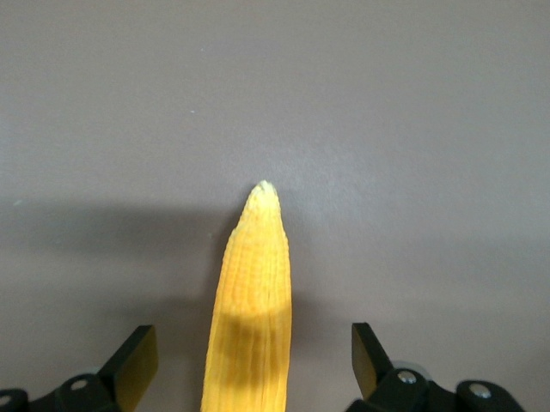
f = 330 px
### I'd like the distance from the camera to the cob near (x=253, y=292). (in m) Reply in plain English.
The camera is separated from the cob near (x=253, y=292) by 0.175 meters.

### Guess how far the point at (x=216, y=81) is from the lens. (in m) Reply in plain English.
The camera is separated from the point at (x=216, y=81) by 0.209 meters.

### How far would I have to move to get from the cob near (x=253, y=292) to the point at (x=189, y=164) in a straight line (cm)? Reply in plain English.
distance from the cob near (x=253, y=292) to the point at (x=189, y=164) is roughly 9.0 centimeters

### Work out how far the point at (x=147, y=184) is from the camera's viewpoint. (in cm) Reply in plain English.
In this image, the depth of the point at (x=147, y=184) is roughly 20.7 centimeters.

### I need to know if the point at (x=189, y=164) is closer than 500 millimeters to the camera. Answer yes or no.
yes

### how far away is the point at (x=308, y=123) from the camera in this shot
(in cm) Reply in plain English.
The point at (x=308, y=123) sits 21.5 centimeters from the camera.

